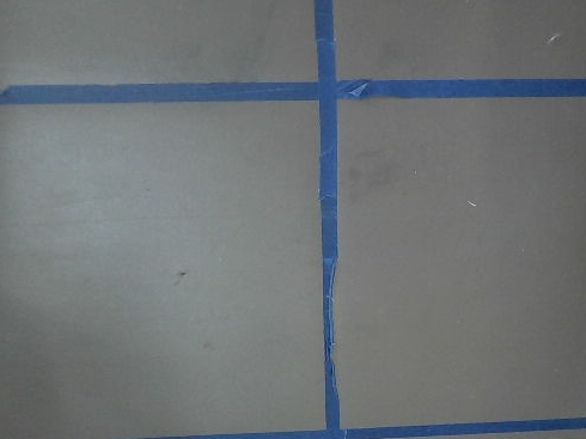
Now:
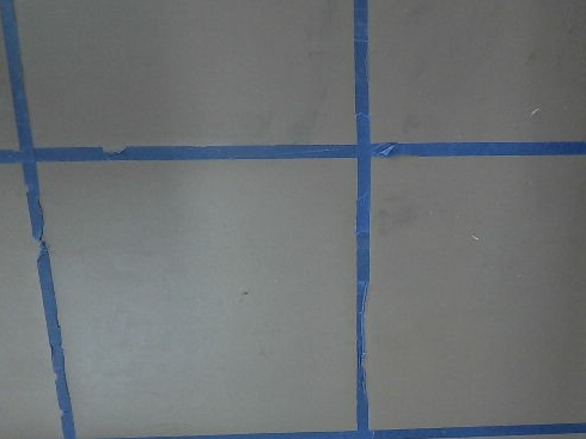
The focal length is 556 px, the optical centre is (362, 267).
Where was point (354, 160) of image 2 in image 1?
[315, 104]
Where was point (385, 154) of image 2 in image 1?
[356, 96]
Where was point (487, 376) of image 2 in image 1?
[481, 367]
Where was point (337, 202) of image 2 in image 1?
[295, 159]
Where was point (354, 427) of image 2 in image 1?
[323, 426]
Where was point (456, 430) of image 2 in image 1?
[443, 427]
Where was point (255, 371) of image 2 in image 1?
[200, 365]
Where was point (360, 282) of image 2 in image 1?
[327, 260]
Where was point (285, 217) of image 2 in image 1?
[227, 178]
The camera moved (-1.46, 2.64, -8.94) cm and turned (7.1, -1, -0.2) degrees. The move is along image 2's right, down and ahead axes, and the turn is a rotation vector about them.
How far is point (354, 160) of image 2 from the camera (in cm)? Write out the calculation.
Match in image 1: (315, 104)
Lens distortion: small
Without the rotation = (315, 104) rotated by (-7.1, 1, 0.2) degrees = (326, 177)
Disparity in x = 326 - 354 = -28 px
Pixels from centre = 326 - 362 = -36 px
Depth = (focal length · move right - pixels from centre · move ahead) / disparity = (556 · (-1.46) - (-36) · (-8.94)) / (-28) = (-811.76 - 321.84) / (-28) = -1133.6 / (-28) = 40.5 cm
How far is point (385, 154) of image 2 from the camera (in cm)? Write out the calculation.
Match in image 1: (356, 96)
Lens distortion: small
Without the rotation = (356, 96) rotated by (-7.1, 1, 0.2) degrees = (366, 169)
Disparity in x = 366 - 385 = -19 px
Pixels from centre = 366 - 362 = 4 px
Depth = (focal length · move right - pixels from centre · move ahead) / disparity = (556 · (-1.46) - 4 · (-8.94)) / (-19) = (-811.76 - (-35.76)) / (-19) = -776 / (-19) = 40.8 cm
